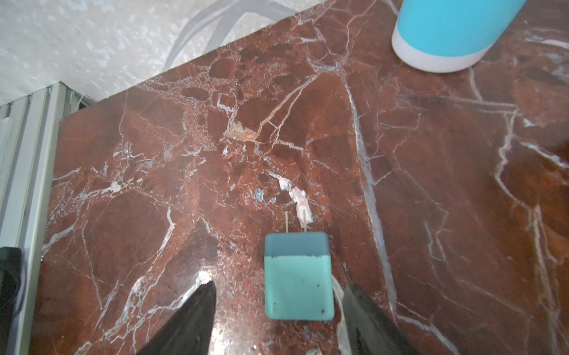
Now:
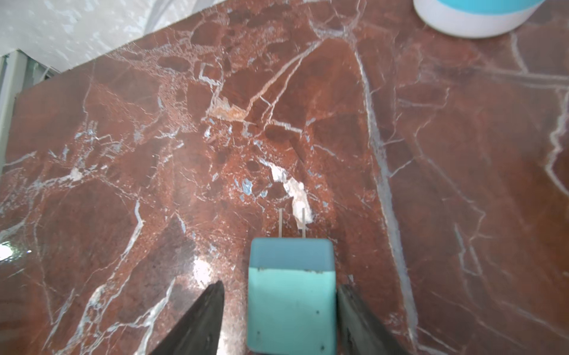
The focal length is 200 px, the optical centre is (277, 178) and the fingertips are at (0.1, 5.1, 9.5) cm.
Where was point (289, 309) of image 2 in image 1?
[297, 285]
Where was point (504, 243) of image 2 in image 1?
[463, 235]
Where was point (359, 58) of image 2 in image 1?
[348, 89]
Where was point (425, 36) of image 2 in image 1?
[401, 71]
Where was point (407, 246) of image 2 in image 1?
[387, 240]
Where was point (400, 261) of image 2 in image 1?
[382, 251]
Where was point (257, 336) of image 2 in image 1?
[274, 306]
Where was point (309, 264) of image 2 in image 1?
[310, 250]
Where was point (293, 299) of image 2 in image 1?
[299, 277]
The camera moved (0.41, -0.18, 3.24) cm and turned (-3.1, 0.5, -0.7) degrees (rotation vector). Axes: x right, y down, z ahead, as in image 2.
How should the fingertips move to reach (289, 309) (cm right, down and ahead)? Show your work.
In image 1: (297, 285)
Lens distortion: small
With the camera's turn undone = (297, 285) rotated by (3.1, -0.5, 0.7) degrees = (294, 272)
Shift in y = 272 - 309 = -37 px
Pixels from centre = 272 - 178 = 94 px
Depth = (focal length * move down - pixels from centre * move ahead) / shift = (200 * (-0.18) - 94 * 3.24) / (-37) = (-36 - 304.56) / (-37) = -340.56 / (-37) = 9.2 cm
Right of the camera: about 0.5 cm
Down from the camera: about 5.6 cm
Offset = (right, down, depth) - fingertips = (0.5, 5.6, 9.2) - (0.1, 5.1, 9.5) = (0.4, 0.5, -0.3) cm
Between the fingers? yes
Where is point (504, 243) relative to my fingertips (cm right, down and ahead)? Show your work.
In image 1: (463, 235)
Lens distortion: small
With the camera's turn undone = (463, 235) rotated by (3.1, -0.5, 0.7) degrees = (457, 225)
Shift in x = 457 - 504 = -47 px
Pixels from centre = 457 - 277 = 180 px
Depth = (focal length * move right - pixels from centre * move ahead) / shift = (200 * 0.41 - 180 * 3.24) / (-47) = (82 - 583.2) / (-47) = -501.2 / (-47) = 10.7 cm
Right of the camera: about 12.2 cm
Down from the camera: about 3.3 cm
Offset = (right, down, depth) - fingertips = (12.2, 3.3, 10.7) - (0.1, 5.1, 9.5) = (12.1, -1.8, 1.2) cm
Between the fingers? no
